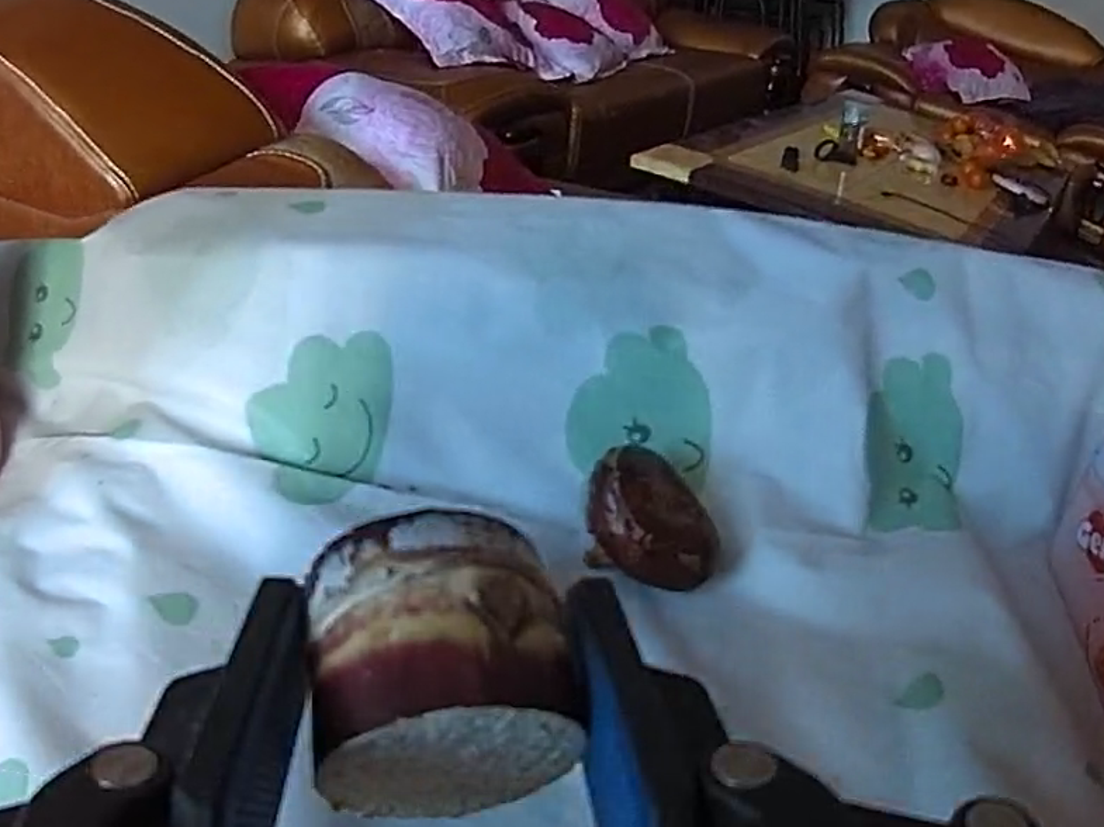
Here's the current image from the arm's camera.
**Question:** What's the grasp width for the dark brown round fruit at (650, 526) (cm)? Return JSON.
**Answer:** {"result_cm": 4.2}

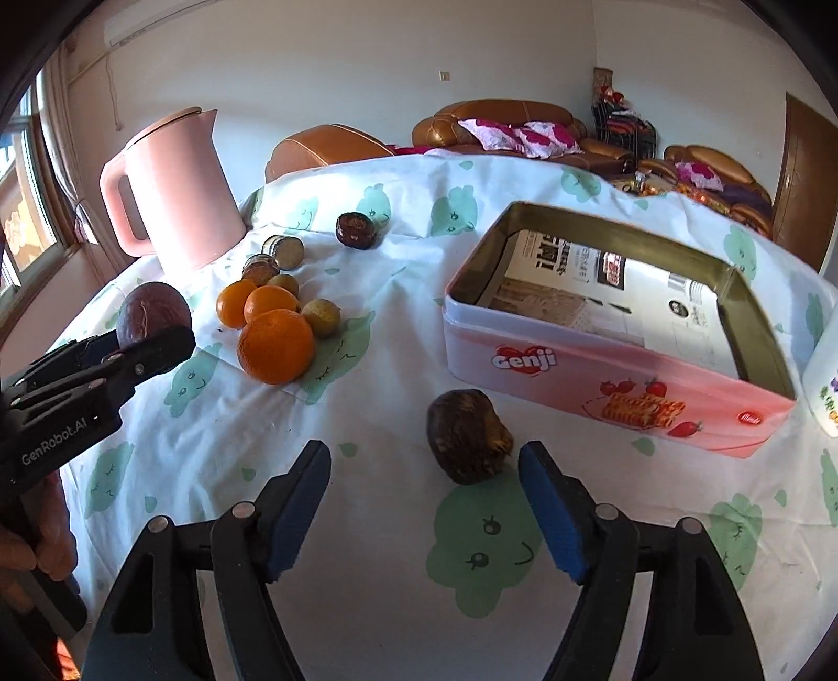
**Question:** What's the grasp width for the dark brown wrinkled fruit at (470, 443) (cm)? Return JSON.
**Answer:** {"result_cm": 2.8}

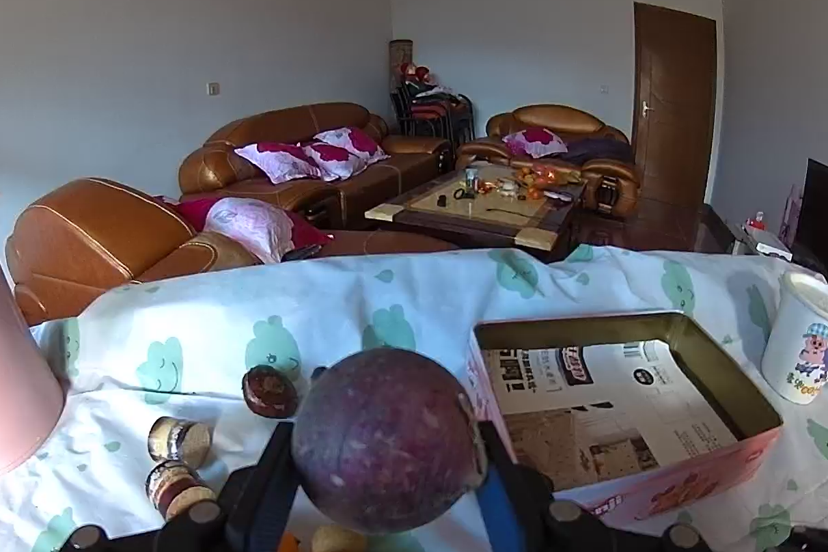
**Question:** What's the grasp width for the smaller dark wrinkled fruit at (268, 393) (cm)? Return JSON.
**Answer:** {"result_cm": 3.8}

